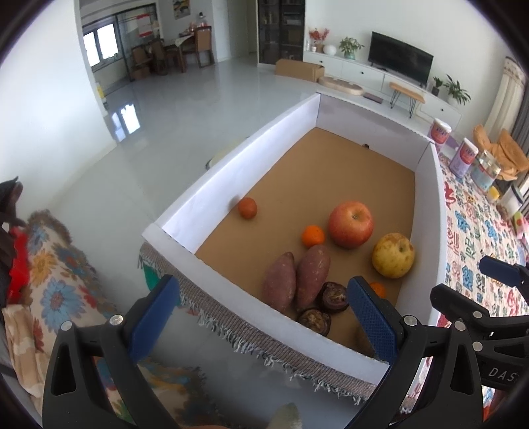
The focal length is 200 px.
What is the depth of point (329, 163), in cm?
38.4
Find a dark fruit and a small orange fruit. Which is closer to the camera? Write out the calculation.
Dark fruit: pixel (313, 319), depth ~ 19.7 cm
Small orange fruit: pixel (313, 236), depth ~ 26.1 cm
Comparison: 19.7 < 26.1
Closer to the camera: dark fruit
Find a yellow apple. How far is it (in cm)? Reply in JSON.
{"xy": [393, 252], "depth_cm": 21.5}
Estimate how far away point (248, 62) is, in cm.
300.5
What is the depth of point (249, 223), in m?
0.30
